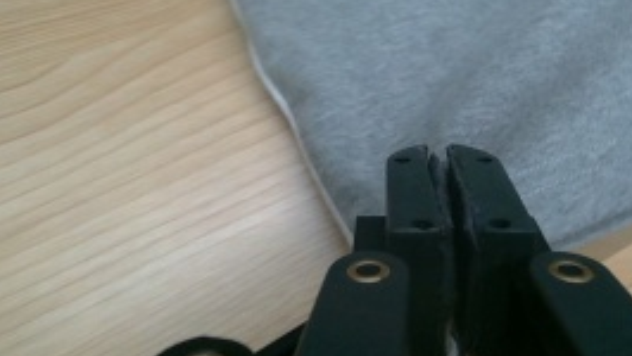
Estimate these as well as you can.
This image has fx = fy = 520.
Depth reading at the surface at (490, 29)? Answer in centimetres. Digits only.
15.8
How far into the scene is the surface at (203, 202), counting from the camera? Answer in centimetres. Digits only.
14.8
what is distance between the surface at (203, 202) and the surface at (165, 257)
Answer in centimetres. Digits only.
1.7
Would the surface at (386, 259) be farther from the viewpoint than the surface at (279, 39)? (Y/N)
N.
Taking 5.9 centimeters as the threshold, is the surface at (165, 257) beyond it from the camera? (Y/N)
Y.
Find the depth of the surface at (229, 131). Answer in centimetres. Digits only.
15.7
